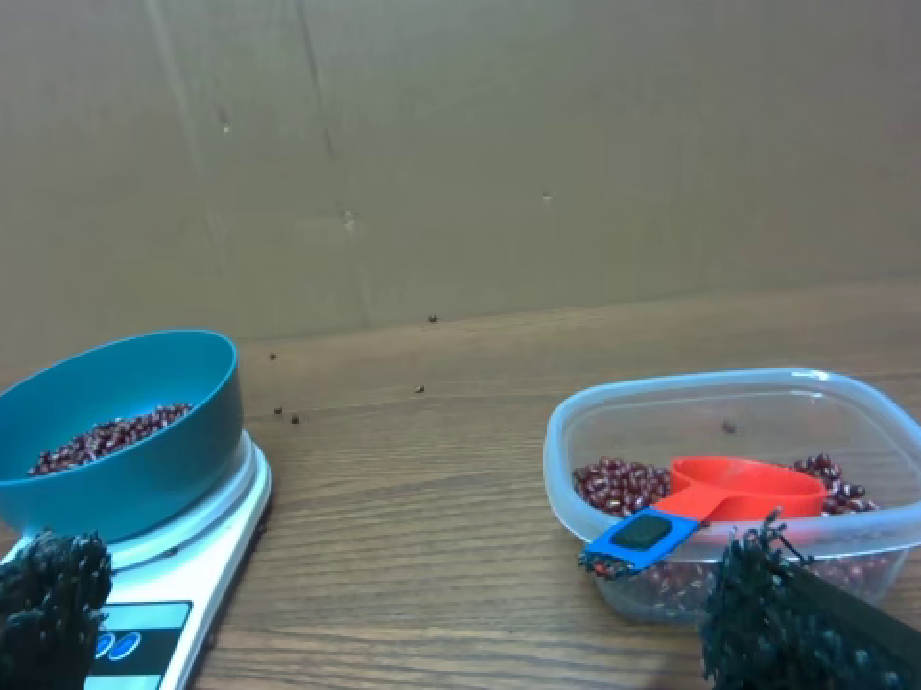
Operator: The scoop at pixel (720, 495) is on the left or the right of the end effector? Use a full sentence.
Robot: To reach the scoop at pixel (720, 495), the hand has to go right.
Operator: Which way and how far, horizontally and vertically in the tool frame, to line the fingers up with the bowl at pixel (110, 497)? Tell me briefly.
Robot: Move 15.7 cm to the left and 13.3 cm down.
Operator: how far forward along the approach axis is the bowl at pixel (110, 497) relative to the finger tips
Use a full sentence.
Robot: Projected onto the approach axis, the distance from the fingertips to the bowl at pixel (110, 497) comes to 18.2 cm.
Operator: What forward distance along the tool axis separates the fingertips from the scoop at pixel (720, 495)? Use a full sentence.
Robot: The forward offset of the scoop at pixel (720, 495) from the gripper's fingertips along the approach axis is 13.4 cm.
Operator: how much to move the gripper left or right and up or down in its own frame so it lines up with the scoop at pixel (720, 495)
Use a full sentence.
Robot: It's 12.5 cm to the right and 9.2 cm down in the gripper's frame.
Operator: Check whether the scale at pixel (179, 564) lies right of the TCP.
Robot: no
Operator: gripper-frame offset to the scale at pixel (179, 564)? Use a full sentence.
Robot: You'd move 13.2 cm to the left, 18.4 cm down and 18.9 cm forward.
